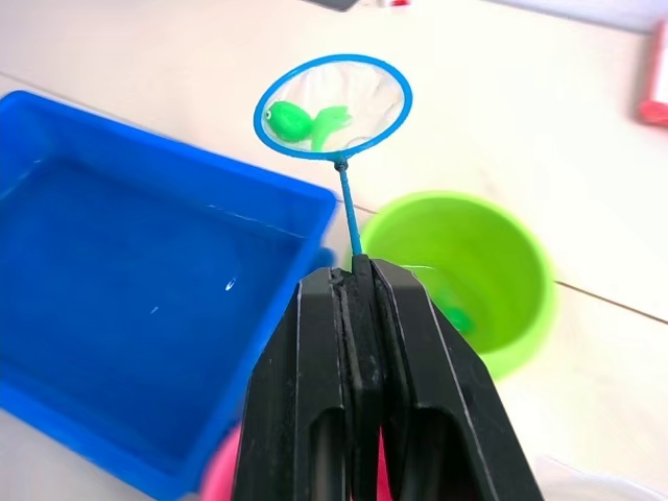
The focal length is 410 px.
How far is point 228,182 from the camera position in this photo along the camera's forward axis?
30.4 centimetres

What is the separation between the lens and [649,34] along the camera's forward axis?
1.590 ft

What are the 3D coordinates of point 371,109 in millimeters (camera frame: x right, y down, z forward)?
(18, -62, 183)

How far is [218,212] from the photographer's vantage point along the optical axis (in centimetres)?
32.9

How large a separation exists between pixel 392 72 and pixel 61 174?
0.31m

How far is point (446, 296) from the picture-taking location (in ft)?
0.91

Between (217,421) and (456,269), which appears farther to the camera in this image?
(456,269)

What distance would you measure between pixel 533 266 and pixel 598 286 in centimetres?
12.3

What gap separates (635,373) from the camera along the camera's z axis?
0.896 ft

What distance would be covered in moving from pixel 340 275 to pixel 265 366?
26 millimetres

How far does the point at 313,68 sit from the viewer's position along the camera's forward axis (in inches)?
8.15

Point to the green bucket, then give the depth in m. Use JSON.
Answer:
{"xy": [467, 273], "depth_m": 0.277}

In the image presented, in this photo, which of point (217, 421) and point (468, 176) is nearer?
point (217, 421)

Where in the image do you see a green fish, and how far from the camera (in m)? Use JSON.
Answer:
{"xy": [295, 122], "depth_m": 0.191}

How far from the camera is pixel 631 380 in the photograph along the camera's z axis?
0.887 feet

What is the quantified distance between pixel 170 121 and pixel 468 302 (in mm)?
325

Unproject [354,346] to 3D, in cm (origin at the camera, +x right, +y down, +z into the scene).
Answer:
(0.4, 1.6, 6.5)

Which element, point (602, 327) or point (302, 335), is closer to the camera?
point (302, 335)

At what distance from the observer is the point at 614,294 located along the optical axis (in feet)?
1.00
